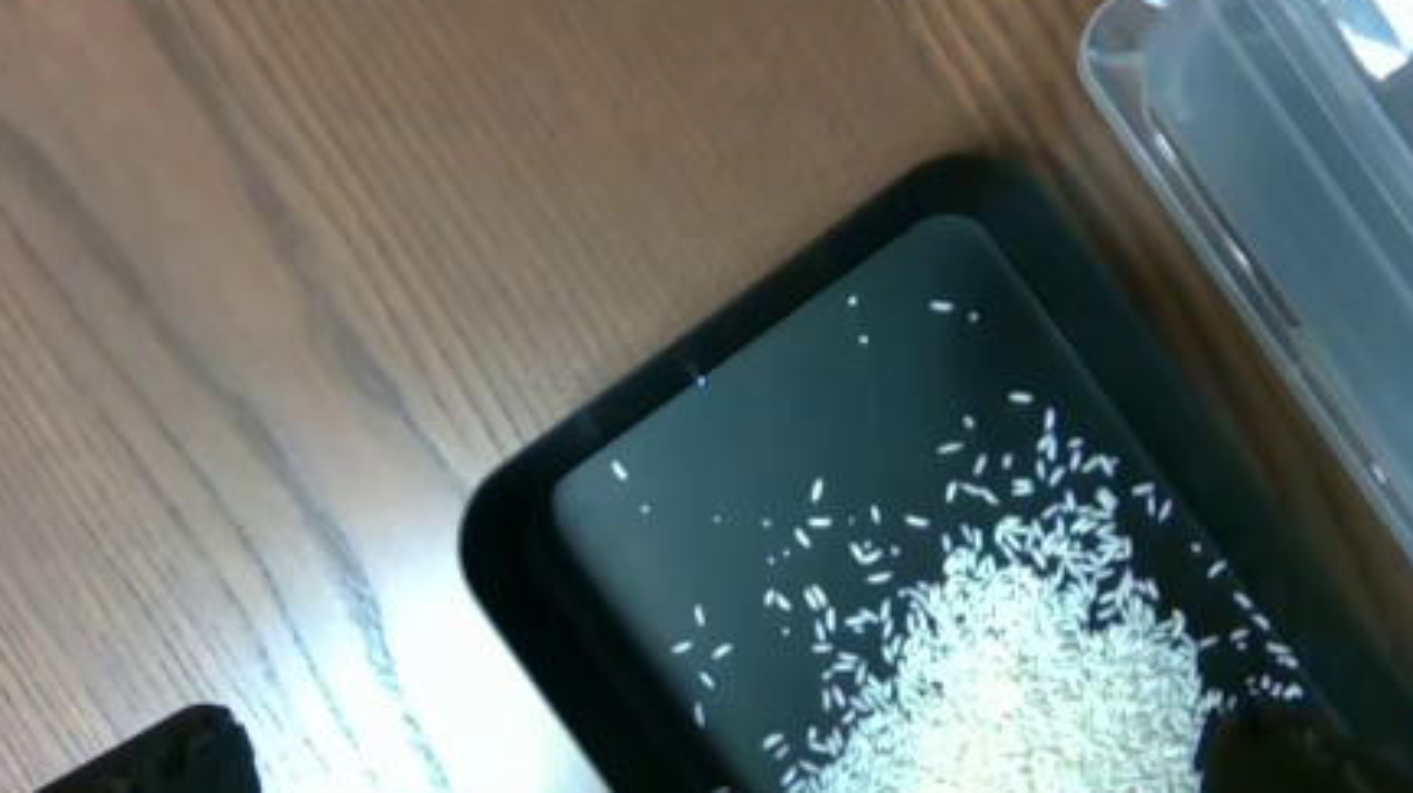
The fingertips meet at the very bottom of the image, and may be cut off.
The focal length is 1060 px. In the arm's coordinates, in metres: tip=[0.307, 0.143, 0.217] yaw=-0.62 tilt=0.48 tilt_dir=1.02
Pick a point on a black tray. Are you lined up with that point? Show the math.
Black tray: at (817, 386)
Where the gripper would land: (740, 515)
Error right in the image ≈ 0.024 m
Error up in the image ≈ 0.039 m
Image right, in the arm's axes = (cos(yaw), sin(yaw)) = (cos(-0.62), sin(-0.62)) = (0.814, -0.581)
Image up, in the arm's axes = (-sin(yaw), cos(yaw)) = (0.581, 0.814)
Move = error right · image right + error up · image up = 0.024 · (0.814, -0.581) + 0.039 · (0.581, 0.814) = (0.042, 0.018) m
Goal = tip + move = (0.307, 0.143) + (0.042, 0.018) = (0.349, 0.161) m
Distance to move = √(0.042² + 0.018²) = 0.046 m
Lined up (within 0.02 m)? 0.046 ≥ 0.02, so no
